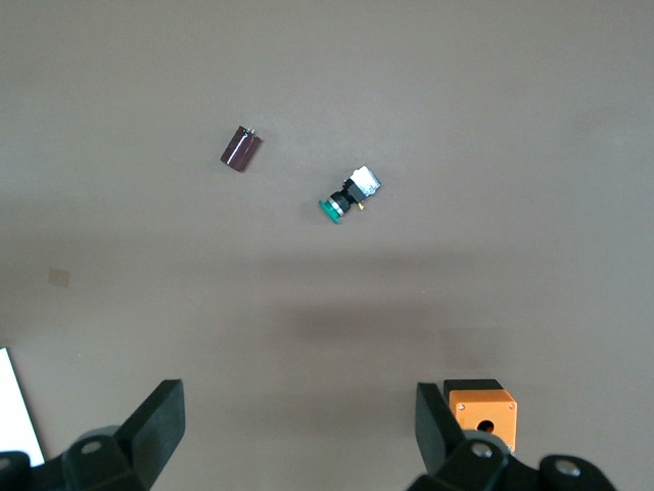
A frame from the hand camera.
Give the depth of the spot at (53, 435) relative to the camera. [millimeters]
584 millimetres

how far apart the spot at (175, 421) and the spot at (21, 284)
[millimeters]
558 millimetres

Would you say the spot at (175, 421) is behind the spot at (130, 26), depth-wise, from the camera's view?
no

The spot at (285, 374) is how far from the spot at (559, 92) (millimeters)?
526 millimetres

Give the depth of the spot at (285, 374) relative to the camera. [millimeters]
564 millimetres

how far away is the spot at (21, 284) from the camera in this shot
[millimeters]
553 millimetres

